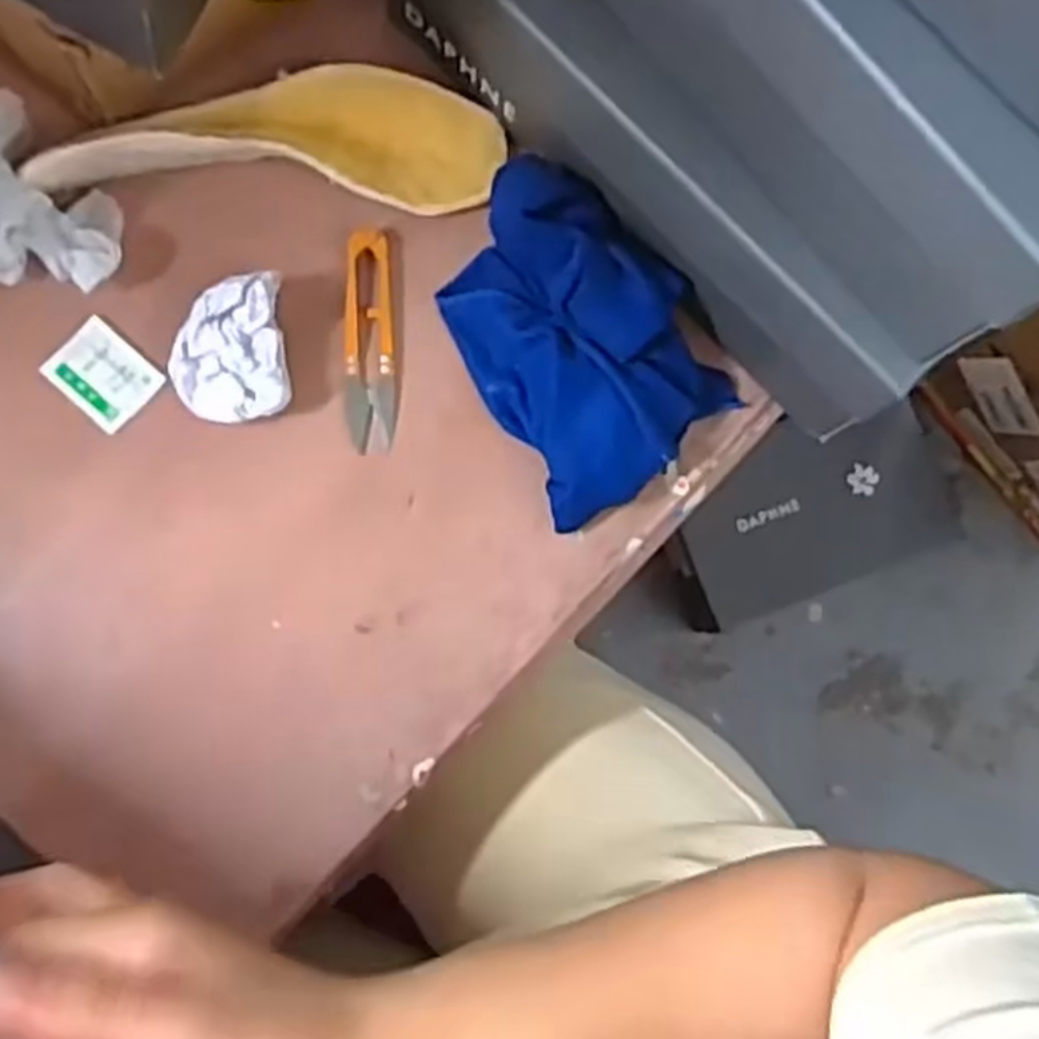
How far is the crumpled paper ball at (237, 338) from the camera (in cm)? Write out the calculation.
Edge pixels: (232, 276), (232, 424)
Actual span ~ 6.6 cm
Span in the image = 424 - 276 = 148 px
Focal length ~ 1070 px
Distance = focal length * actual span / span in the image = 1070 * 6.6 / 148 = 47.7 cm
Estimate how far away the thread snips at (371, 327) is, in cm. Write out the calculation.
Edge pixels: (366, 229), (366, 451)
Actual span ~ 10.2 cm
Span in the image = 451 - 229 = 222 px
Distance = focal length * actual span / span in the image = 1070 * 10.2 / 222 = 49.2 cm
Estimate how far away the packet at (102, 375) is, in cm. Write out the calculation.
Edge pixels: (67, 341), (141, 410)
Actual span ~ 4.6 cm
Span in the image = sqrt((141 - 67)**2 + (410 - 341)**2) = 101 px
Distance = focal length * actual span / span in the image = 1070 * 4.6 / 101 = 48.7 cm
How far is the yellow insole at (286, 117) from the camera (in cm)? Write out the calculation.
Edge pixels: (21, 164), (491, 192)
Actual span ~ 21.5 cm
Span in the image = sqrt((491 - 21)**2 + (192 - 164)**2) = 471 px
Distance = focal length * actual span / span in the image = 1070 * 21.5 / 471 = 48.8 cm
